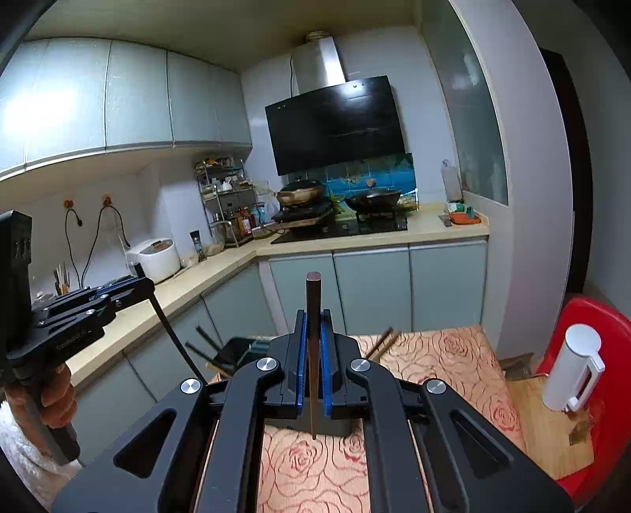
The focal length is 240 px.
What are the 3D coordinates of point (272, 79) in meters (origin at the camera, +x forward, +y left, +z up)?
(1.438, 0.307, 1.344)

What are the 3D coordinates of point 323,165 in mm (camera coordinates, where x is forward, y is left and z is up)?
(1474, -60, 597)

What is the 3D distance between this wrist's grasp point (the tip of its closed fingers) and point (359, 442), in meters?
0.331

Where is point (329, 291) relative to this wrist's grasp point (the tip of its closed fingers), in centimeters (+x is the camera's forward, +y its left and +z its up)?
(113.3, -7.9, -13.6)

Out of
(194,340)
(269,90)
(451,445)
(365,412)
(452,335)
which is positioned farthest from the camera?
(269,90)

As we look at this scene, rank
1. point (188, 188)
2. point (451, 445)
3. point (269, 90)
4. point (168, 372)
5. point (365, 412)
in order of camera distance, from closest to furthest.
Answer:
point (451, 445) < point (365, 412) < point (168, 372) < point (188, 188) < point (269, 90)

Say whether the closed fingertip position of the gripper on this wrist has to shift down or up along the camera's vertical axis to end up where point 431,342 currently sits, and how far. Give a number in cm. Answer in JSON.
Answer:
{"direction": "down", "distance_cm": 16.1}

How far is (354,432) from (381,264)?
0.859 meters

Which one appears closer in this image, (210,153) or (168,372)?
(168,372)

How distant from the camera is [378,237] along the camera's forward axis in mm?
1083

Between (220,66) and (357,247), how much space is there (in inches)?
65.15

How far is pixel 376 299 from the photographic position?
1.184 meters

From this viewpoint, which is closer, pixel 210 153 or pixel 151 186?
pixel 151 186

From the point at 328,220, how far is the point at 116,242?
1.376 metres

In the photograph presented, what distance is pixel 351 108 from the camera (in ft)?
4.185

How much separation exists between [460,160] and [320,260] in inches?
41.73

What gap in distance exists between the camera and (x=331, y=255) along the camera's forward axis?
46.53 inches

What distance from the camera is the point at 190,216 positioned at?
135.4 centimetres

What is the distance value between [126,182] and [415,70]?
1994 millimetres

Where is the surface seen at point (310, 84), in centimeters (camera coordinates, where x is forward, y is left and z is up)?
(131.8, 2.1, 115.8)

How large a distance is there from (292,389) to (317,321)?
0.044 m

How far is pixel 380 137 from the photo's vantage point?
1.294 meters

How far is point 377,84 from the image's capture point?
1161 millimetres

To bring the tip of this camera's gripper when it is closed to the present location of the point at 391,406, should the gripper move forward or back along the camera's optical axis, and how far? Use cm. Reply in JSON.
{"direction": "back", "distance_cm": 7.1}

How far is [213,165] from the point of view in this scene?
55.18 inches

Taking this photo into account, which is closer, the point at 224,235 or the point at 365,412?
the point at 365,412

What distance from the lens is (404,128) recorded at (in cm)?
131.9
